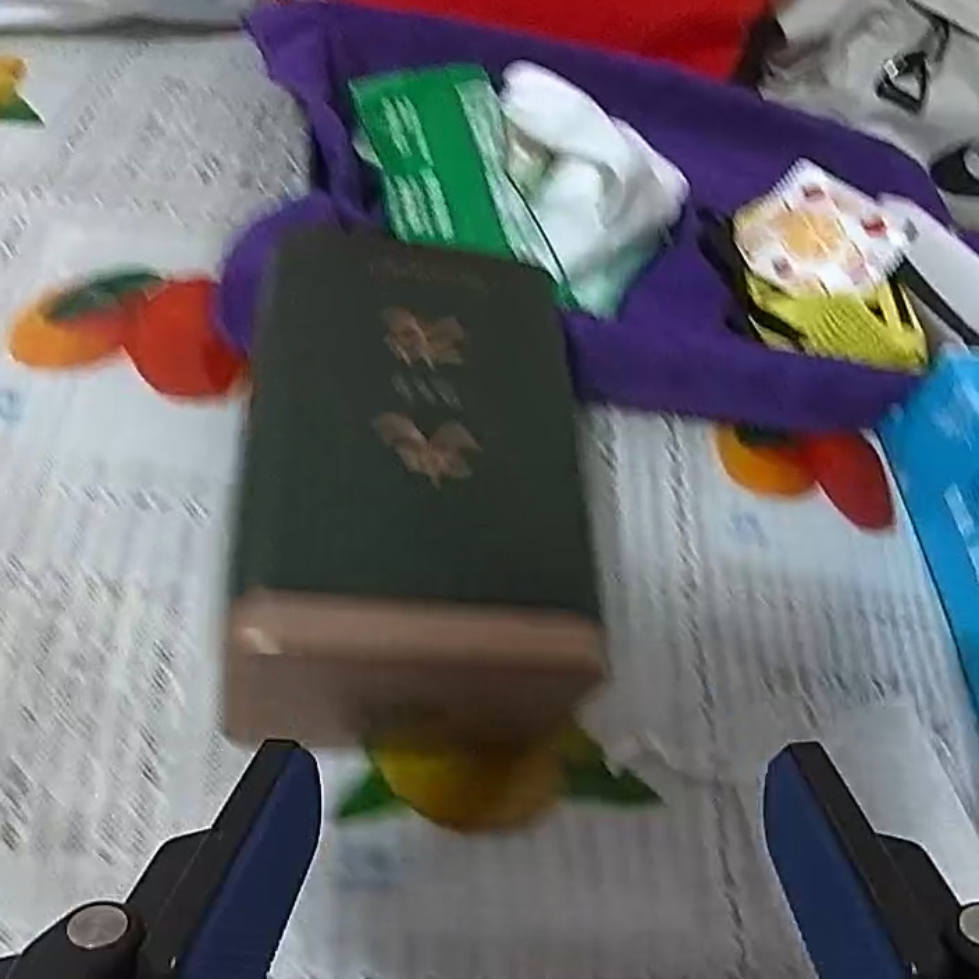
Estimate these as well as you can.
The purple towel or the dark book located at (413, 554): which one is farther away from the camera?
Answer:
the purple towel
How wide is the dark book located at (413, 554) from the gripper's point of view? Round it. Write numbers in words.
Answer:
seven centimetres
